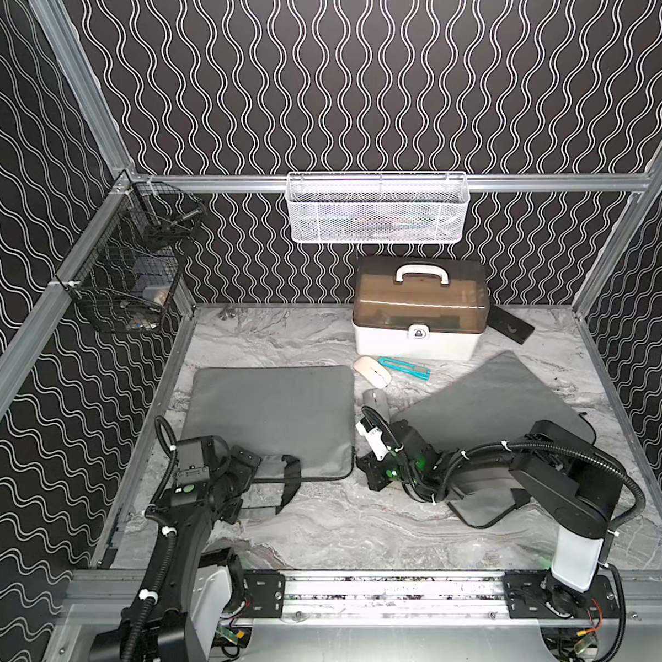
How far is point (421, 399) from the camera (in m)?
1.03
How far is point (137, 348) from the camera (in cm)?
101.0
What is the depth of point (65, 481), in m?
0.76
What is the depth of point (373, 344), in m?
1.06
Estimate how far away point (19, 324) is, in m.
0.66
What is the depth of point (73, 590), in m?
0.78
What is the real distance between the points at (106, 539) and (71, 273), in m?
0.55
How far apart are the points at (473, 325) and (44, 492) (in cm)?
94.8
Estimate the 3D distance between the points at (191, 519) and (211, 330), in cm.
71.0
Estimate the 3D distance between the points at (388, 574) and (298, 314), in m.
0.72
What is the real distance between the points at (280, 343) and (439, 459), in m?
0.58
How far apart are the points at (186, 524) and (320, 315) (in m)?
0.74
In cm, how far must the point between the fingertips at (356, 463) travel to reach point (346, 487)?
5.5
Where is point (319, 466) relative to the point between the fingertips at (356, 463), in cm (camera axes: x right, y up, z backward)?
-8.0, 0.2, 3.3
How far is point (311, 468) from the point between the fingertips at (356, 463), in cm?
10.0
